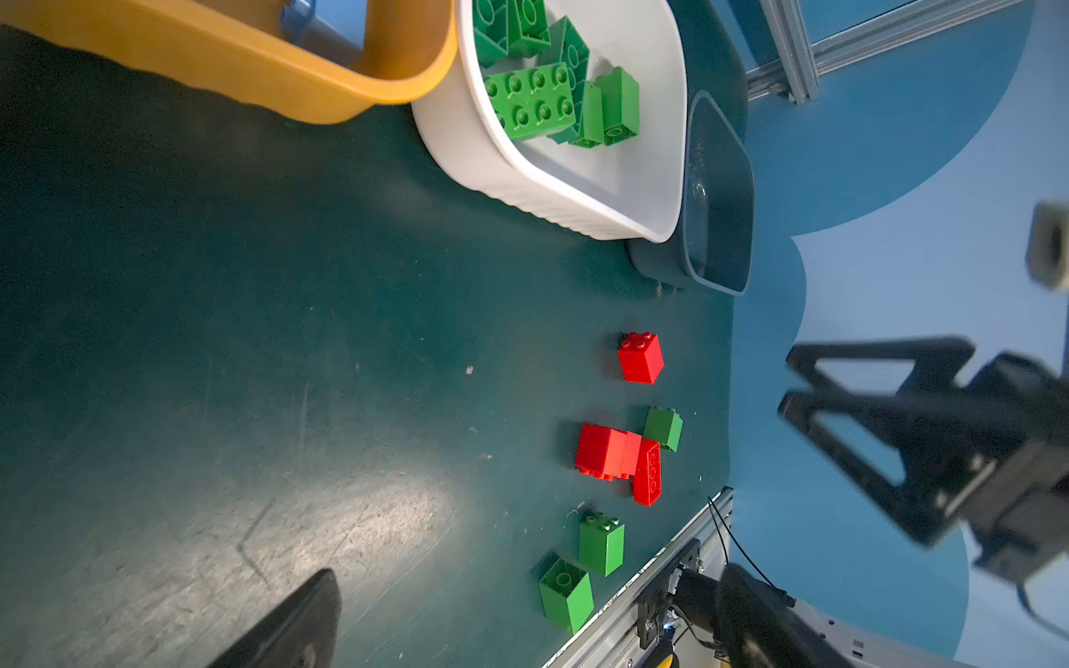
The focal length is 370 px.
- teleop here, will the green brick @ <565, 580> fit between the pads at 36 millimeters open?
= no
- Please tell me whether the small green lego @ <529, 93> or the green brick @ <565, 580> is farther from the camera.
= green brick
